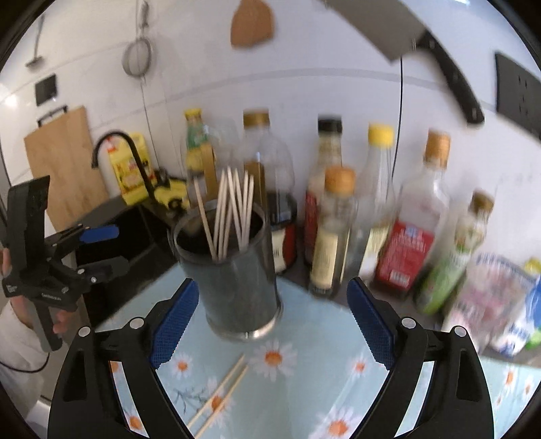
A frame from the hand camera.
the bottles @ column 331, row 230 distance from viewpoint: 9.2 inches.
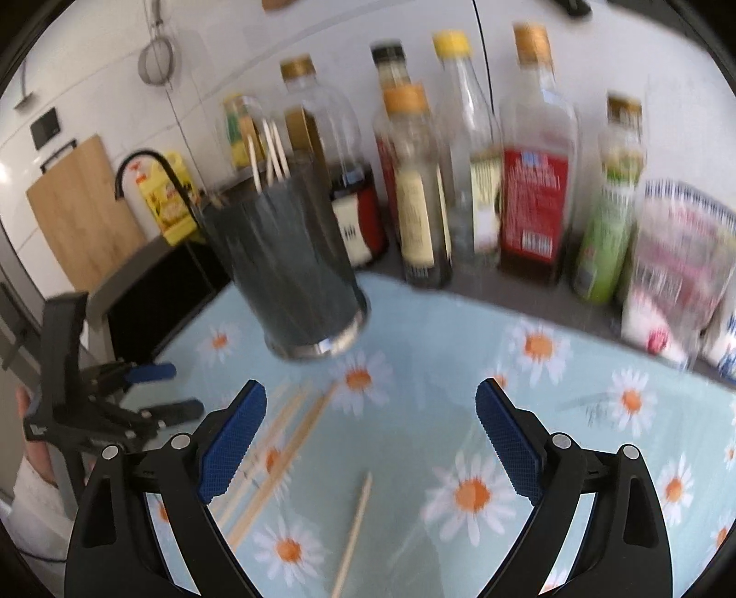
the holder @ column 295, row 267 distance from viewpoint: 7.9 inches.
